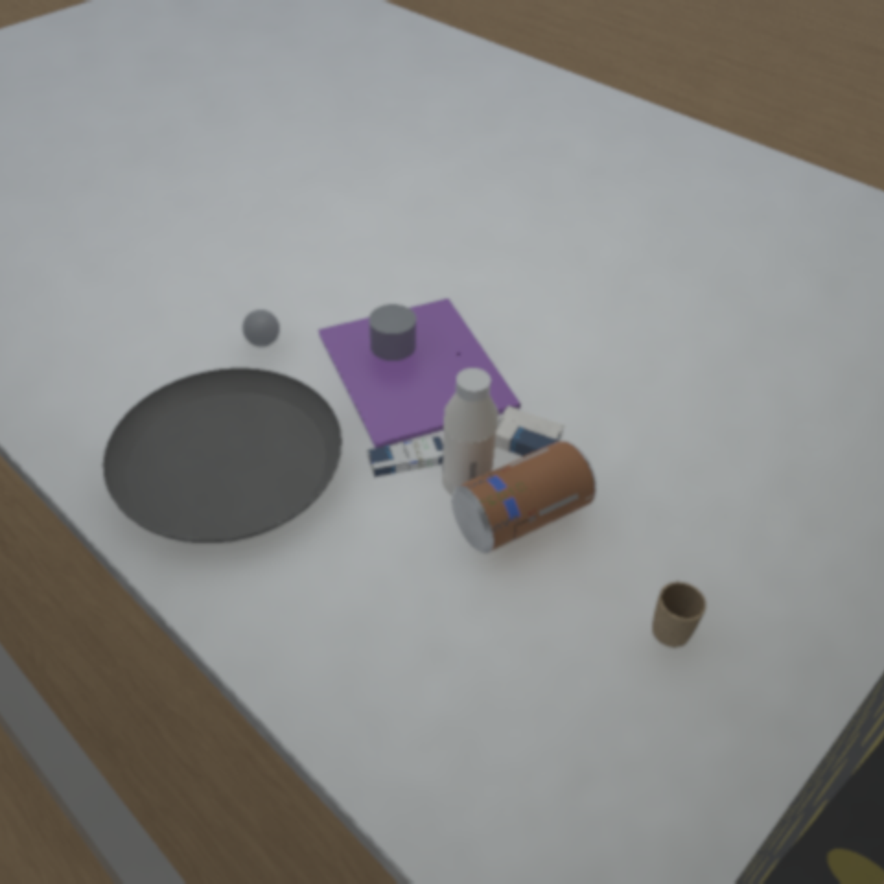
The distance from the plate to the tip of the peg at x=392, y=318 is 4 centimetres.
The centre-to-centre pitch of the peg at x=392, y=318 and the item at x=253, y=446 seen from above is 24 centimetres.
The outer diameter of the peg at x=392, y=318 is 5 centimetres.
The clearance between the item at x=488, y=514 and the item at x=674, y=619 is 11 centimetres.
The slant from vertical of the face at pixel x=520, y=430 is 90 deg.
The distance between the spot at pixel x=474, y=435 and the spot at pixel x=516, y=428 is 12 centimetres.
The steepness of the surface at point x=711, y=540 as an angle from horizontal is 0 deg.
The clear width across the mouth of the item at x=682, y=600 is 3 centimetres.
